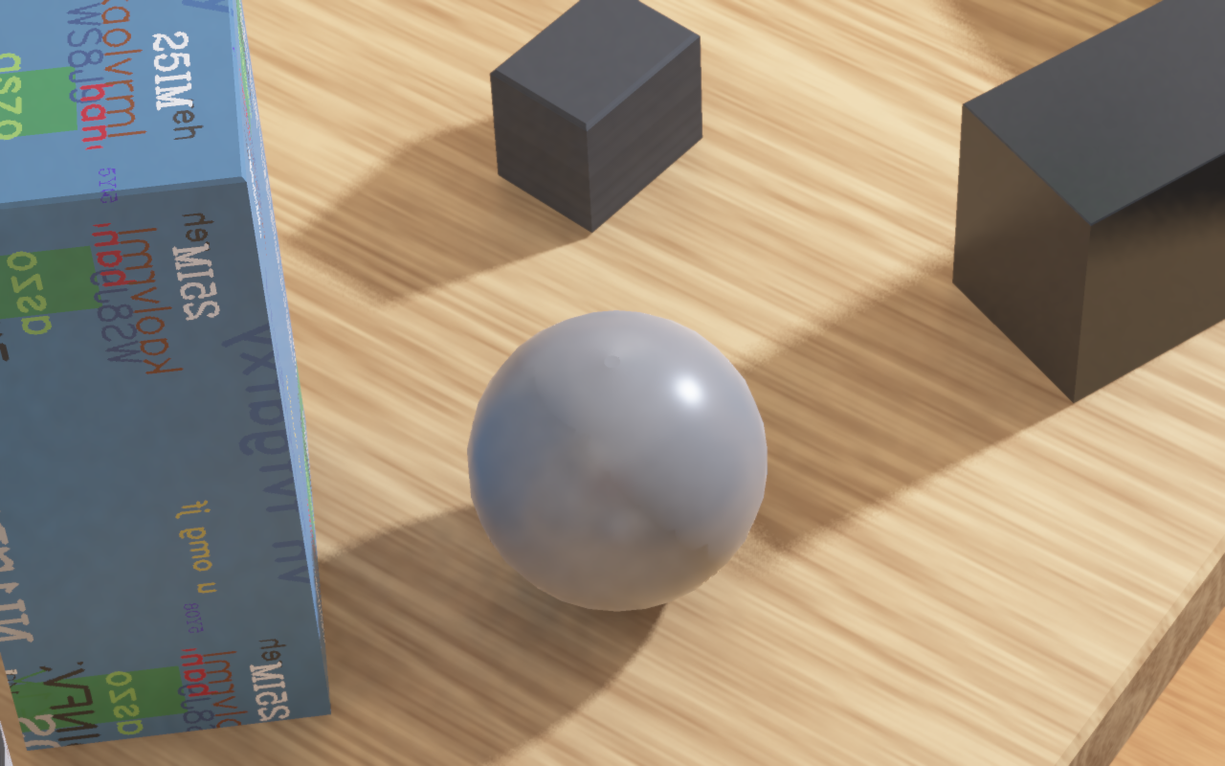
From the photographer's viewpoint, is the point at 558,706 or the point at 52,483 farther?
the point at 558,706

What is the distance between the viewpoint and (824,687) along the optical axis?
805 mm

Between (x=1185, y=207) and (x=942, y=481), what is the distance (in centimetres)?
8.4

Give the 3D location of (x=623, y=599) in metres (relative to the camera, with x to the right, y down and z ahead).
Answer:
(0.002, 0.047, 0.792)

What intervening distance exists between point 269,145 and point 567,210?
8.1 cm

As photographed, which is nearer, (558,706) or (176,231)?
(176,231)

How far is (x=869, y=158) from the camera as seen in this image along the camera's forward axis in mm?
910

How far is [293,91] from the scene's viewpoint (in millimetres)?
933

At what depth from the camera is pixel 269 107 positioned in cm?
92.9

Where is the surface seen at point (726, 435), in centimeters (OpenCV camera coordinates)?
(2.5, 1.1, 78.3)

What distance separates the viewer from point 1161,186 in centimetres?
81.6

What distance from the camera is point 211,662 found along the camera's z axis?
78.4 cm

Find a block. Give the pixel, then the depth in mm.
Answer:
[597, 107], 872 mm

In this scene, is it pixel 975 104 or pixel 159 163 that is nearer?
pixel 159 163

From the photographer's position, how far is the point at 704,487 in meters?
0.779

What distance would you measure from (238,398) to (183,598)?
0.065 meters

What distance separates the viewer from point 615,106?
0.873 meters

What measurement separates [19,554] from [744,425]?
158 mm
